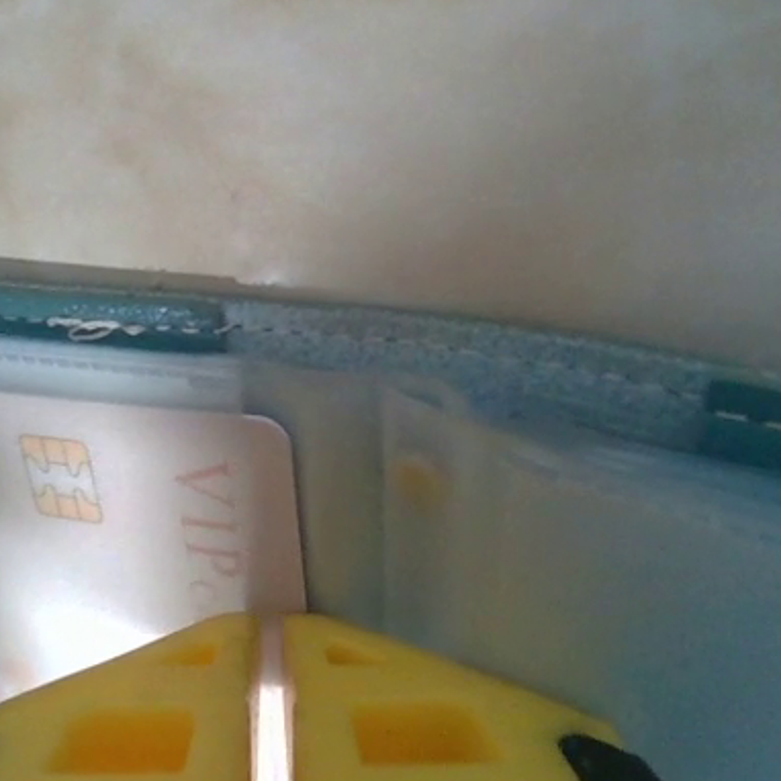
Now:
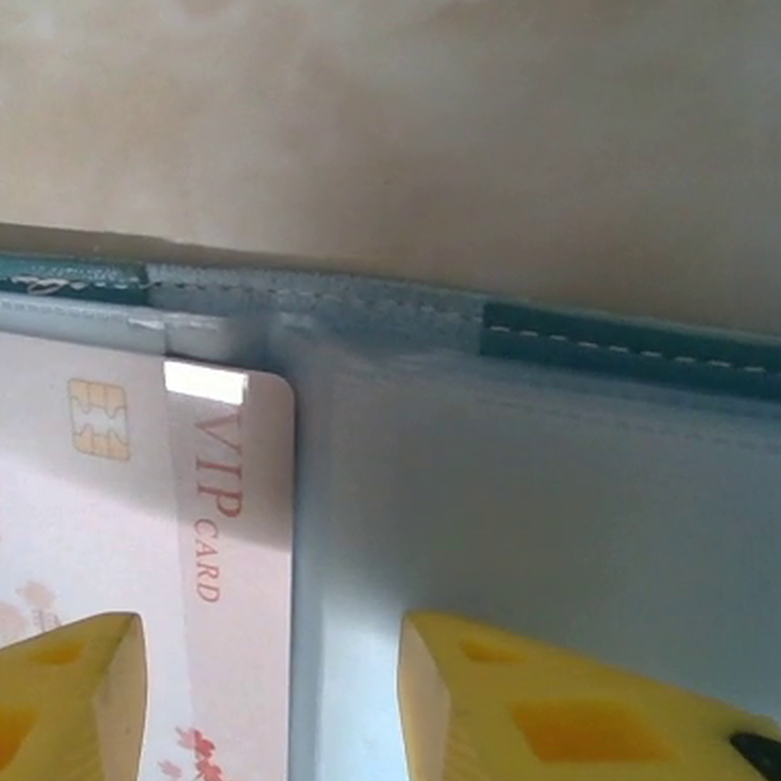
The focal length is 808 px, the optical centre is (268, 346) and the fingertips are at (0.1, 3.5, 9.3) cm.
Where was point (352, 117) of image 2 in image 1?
[184, 121]
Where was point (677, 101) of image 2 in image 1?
[567, 81]
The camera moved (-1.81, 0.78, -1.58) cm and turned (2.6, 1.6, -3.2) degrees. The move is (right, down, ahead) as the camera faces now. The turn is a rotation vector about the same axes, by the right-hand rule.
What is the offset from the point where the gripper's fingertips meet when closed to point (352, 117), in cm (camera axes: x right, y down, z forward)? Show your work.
Match in image 1: (184, 121)
Lens distortion: small
Corrected for the turn = (184, 121) rotated by (-2.6, -1.6, 3.2) degrees = (174, 154)
Parallax in x = 174 - 352 = -178 px
Pixels from centre = 174 - 268 = -94 px
Depth = (focal length * move right - pixels from centre * move ahead) / parallax = (808 * (-1.81) - (-94) * (-1.58)) / (-178) = (-1462.48 - 148.52) / (-178) = -1611 / (-178) = 9.1 cm
Right of the camera = (x - centre x) * depth / focal length = (352 - 268) * 9.1 / 808 = 0.9 cm
Down from the camera = (y - centre y) * depth / focal length = (117 - 346) * 9.1 / 808 = -2.6 cm
From the fingertips = (right, down, depth) - fingertips = (0.9, -2.6, 9.1) - (0.1, 3.5, 9.3) = (0.8, -6.1, -0.2) cm
Would the fingertips close on that exact spot? no
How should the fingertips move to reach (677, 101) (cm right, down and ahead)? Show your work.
Match in image 1: (567, 81)
Lens distortion: small
Corrected for the turn = (567, 81) rotated by (-2.6, -1.6, 3.2) degrees = (551, 139)
Parallax in x = 551 - 677 = -126 px
Pixels from centre = 551 - 268 = 283 px
Depth = (focal length * move right - pixels from centre * move ahead) / parallax = (808 * (-1.81) - 283 * (-1.58)) / (-126) = (-1462.48 - (-447.14)) / (-126) = -1015.34 / (-126) = 8.1 cm
Right of the camera = (x - centre x) * depth / focal length = (677 - 268) * 8.1 / 808 = 4.1 cm
Down from the camera = (y - centre y) * depth / focal length = (101 - 346) * 8.1 / 808 = -2.5 cm
From the fingertips = (right, down, depth) - fingertips = (4.1, -2.5, 8.1) - (0.1, 3.5, 9.3) = (4.0, -6.0, -1.2) cm
Would the fingertips close on that exact spot? no
